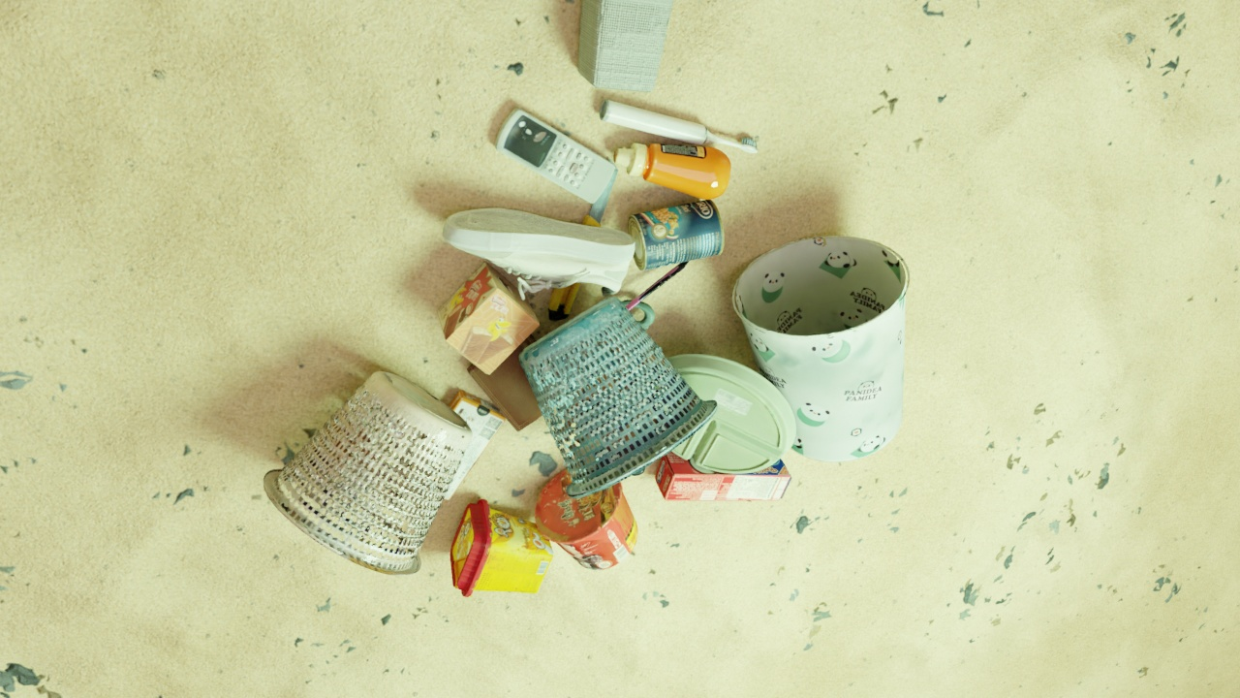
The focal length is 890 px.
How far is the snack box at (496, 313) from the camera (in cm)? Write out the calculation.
Edge pixels: (456, 290), (515, 350)
Actual span ≈ 10.6 cm
Apparent span = √((515 − 456)² + (350 − 290)²) = 84 px
Depth = focal length × actual span ÷ apparent span = 890 × 10.6 ÷ 84 = 112.3 cm
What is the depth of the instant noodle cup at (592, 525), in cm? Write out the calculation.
Edge pixels: (535, 520), (635, 521)
Actual span ≈ 14.8 cm
Apparent span = √((635 − 535)² + (521 − 520)²) = 100 px
Depth = focal length × actual span ÷ apparent span = 890 × 14.8 ÷ 100 = 131.7 cm
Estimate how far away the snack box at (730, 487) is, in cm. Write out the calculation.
Edge pixels: (655, 475), (790, 481)
Actual span ≈ 21.0 cm
Apparent span = √((790 − 655)² + (481 − 475)²) = 135 px
Depth = focal length × actual span ÷ apparent span = 890 × 21.0 ÷ 135 = 138.4 cm
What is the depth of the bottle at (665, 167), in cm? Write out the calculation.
Edge pixels: (613, 160), (730, 175)
Actual span ≈ 15.0 cm
Apparent span = √((730 − 613)² + (175 − 160)²) = 118 px
Depth = focal length × actual span ÷ apparent span = 890 × 15.0 ÷ 118 = 113.1 cm
